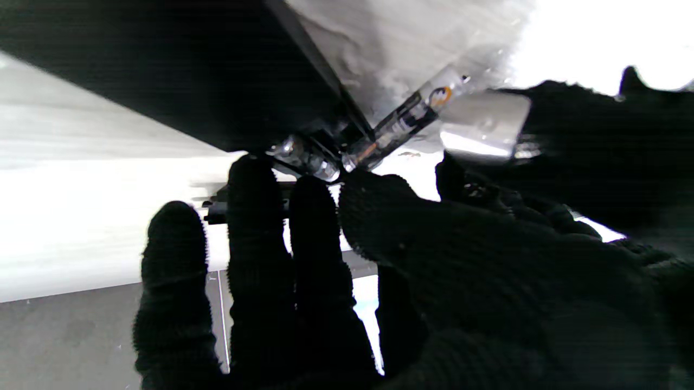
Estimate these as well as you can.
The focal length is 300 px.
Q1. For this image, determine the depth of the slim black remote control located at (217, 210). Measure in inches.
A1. About 6.1 inches.

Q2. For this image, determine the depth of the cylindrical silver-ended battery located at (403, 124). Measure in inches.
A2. About 3.5 inches.

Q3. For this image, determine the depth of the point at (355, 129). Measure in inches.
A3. About 3.6 inches.

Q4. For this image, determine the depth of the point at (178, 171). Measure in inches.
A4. About 4.5 inches.

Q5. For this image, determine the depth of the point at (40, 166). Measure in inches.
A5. About 3.6 inches.

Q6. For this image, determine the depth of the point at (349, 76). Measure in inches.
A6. About 3.3 inches.

